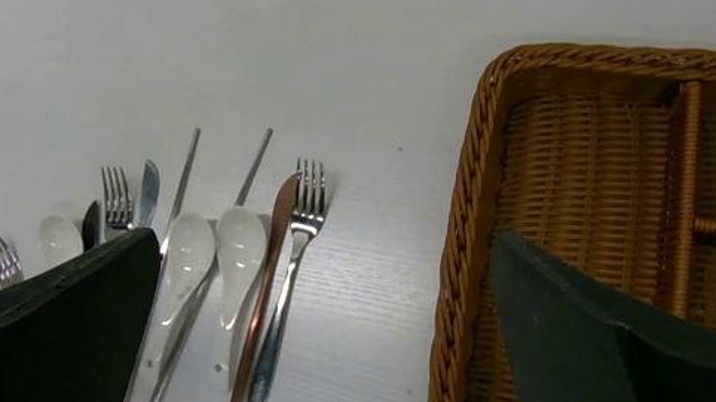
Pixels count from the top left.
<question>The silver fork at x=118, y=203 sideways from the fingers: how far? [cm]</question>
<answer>18.5 centimeters left</answer>
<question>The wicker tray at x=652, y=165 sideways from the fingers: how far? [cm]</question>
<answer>21.0 centimeters right</answer>
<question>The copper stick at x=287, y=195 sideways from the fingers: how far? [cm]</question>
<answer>3.9 centimeters left</answer>
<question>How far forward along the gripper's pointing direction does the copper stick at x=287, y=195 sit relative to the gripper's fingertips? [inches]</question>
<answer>7.6 inches</answer>
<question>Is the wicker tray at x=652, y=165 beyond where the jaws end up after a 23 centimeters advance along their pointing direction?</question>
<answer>No</answer>
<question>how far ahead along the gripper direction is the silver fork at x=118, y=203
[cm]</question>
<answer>20.9 centimeters</answer>
